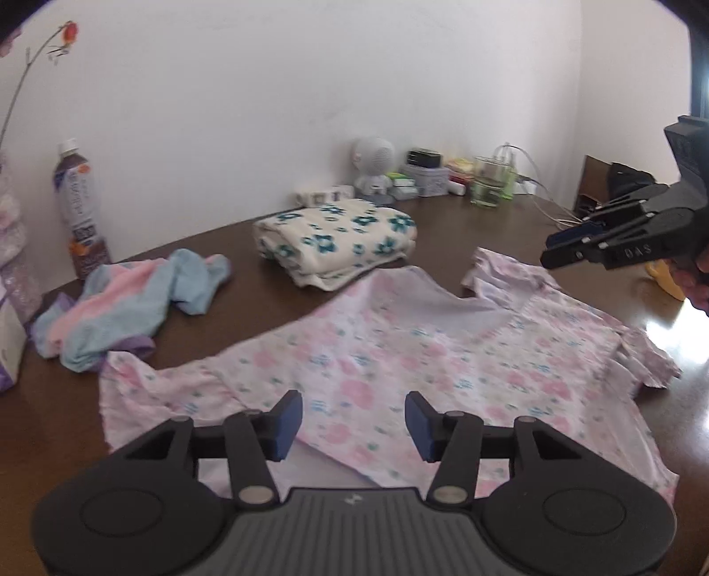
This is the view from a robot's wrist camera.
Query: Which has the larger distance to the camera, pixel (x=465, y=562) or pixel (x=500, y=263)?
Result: pixel (x=500, y=263)
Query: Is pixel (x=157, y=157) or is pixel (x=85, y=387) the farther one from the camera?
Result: pixel (x=157, y=157)
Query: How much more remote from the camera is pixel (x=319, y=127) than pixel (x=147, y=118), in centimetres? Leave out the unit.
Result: 18.7
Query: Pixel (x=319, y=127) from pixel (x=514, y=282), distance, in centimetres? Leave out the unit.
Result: 43.7
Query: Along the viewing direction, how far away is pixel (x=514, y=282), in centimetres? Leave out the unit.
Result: 36.5
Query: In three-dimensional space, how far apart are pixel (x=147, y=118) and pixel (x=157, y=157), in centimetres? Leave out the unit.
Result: 6.9
